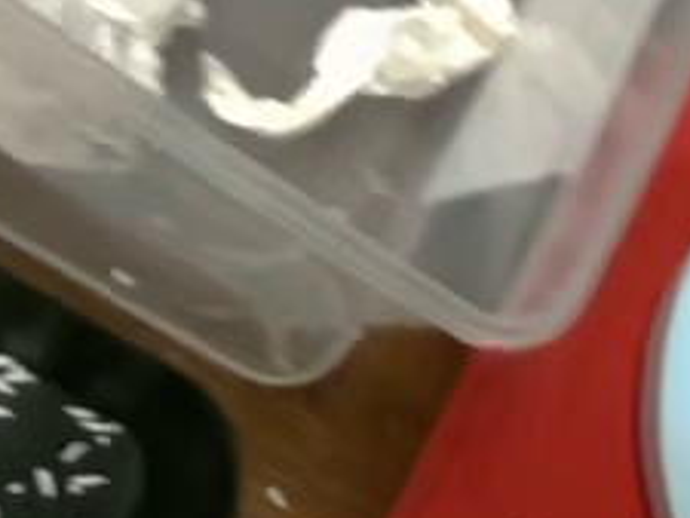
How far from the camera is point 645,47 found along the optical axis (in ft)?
0.728

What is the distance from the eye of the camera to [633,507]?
319mm

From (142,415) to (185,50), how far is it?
0.310 feet

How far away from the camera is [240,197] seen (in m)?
0.160

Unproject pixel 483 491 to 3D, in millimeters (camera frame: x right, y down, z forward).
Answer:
(42, 70, 294)

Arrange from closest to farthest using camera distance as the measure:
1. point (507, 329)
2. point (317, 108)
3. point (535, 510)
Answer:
point (507, 329) < point (317, 108) < point (535, 510)

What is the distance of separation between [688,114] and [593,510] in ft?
0.490

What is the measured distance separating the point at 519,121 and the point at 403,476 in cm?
10.8

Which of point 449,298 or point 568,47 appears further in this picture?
point 568,47

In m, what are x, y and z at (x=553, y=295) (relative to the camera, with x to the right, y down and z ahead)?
(0.040, 0.007, 0.187)

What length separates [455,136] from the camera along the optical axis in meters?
0.278

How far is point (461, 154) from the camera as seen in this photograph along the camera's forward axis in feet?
0.880

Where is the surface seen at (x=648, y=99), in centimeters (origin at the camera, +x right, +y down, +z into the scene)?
(6.6, -3.5, 20.9)

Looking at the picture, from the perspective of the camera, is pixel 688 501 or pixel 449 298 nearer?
pixel 449 298

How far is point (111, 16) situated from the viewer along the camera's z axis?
9.58 inches

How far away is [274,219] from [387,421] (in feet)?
0.452

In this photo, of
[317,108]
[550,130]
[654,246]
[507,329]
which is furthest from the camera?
[654,246]

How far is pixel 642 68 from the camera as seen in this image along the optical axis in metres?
0.218

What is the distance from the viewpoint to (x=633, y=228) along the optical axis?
0.336 metres

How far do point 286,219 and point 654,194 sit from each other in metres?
0.217

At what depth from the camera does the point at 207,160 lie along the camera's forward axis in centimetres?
15.7

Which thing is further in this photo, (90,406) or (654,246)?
(654,246)

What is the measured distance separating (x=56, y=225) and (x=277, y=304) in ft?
0.183
